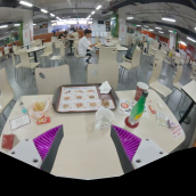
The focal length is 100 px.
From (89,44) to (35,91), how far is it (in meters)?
1.673

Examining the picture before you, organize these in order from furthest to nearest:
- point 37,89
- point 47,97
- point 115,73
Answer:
point 37,89, point 115,73, point 47,97

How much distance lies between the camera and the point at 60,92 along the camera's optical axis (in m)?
0.703

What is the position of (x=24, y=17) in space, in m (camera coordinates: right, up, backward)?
(-4.646, 5.140, -3.296)

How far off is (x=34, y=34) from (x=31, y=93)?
6425 millimetres

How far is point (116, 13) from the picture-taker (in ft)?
15.388

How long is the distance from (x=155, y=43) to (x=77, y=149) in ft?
19.383

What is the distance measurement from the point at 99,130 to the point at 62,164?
0.256 metres

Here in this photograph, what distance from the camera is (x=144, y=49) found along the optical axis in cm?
416.0

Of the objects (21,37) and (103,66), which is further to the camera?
(21,37)

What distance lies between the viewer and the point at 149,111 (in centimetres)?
62.4

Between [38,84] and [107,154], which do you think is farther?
[38,84]

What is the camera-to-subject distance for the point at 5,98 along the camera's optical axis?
969 millimetres

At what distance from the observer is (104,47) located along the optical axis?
1649 millimetres

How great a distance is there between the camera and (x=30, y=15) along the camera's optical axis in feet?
11.227

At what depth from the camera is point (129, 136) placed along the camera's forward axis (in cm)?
11.2

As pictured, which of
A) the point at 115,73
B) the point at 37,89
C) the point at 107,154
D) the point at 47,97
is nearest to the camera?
the point at 107,154

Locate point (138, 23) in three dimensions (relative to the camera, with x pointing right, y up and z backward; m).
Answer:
(3.461, 5.795, -5.739)

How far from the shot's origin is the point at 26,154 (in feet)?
0.194

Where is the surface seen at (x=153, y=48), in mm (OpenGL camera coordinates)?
(2634, 2190, -3644)

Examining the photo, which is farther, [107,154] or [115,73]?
[115,73]

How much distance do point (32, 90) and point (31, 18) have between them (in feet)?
19.232

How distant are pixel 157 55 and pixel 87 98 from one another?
11.329 ft
